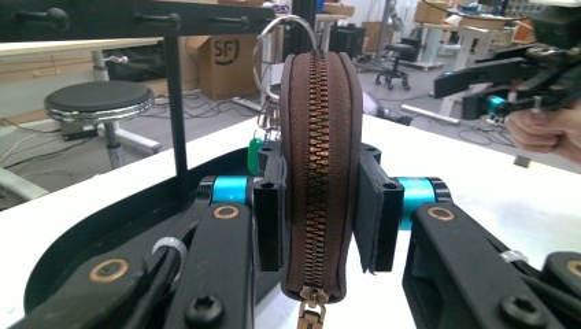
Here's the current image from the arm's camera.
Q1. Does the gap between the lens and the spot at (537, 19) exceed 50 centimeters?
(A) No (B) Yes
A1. A

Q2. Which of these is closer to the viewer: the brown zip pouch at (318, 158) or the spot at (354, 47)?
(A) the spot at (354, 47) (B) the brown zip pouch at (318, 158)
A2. B

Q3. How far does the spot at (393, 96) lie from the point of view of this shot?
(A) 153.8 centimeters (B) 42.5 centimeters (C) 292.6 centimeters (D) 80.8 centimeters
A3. C

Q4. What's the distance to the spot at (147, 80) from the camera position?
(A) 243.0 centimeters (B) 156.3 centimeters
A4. A

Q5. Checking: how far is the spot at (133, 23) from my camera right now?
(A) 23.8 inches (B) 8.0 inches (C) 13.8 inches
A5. B

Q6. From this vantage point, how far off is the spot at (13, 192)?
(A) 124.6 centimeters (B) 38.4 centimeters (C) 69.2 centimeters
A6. A

